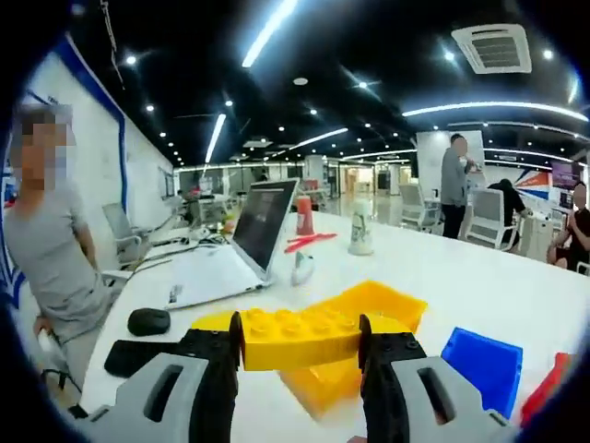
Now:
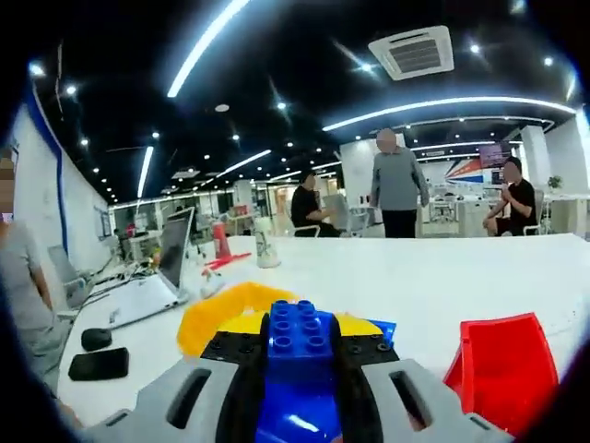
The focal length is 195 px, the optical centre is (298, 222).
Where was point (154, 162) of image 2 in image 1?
[225, 130]
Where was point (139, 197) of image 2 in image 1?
[207, 162]
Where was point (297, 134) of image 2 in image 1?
[375, 116]
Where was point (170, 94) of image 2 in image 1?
[244, 64]
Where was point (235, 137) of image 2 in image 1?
[312, 112]
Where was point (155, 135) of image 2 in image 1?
[228, 103]
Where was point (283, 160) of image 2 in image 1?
[358, 140]
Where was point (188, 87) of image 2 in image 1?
[264, 57]
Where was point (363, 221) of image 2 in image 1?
[434, 217]
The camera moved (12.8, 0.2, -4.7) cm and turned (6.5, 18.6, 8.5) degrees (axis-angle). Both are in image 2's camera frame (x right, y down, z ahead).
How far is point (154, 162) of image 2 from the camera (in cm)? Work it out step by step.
Match in image 1: (225, 130)
Lens distortion: too large to triangulate
Depth by eye ~ 372.8 cm
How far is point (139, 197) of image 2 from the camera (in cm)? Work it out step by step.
Match in image 1: (207, 162)
Lens distortion: too large to triangulate
Depth by eye ~ 424.1 cm
